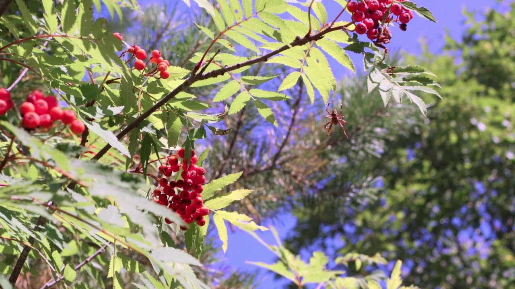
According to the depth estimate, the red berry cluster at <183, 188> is 66.6cm from the camera.
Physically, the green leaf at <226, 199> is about 4.9cm in length.
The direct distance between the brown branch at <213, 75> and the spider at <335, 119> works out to 13.1cm.
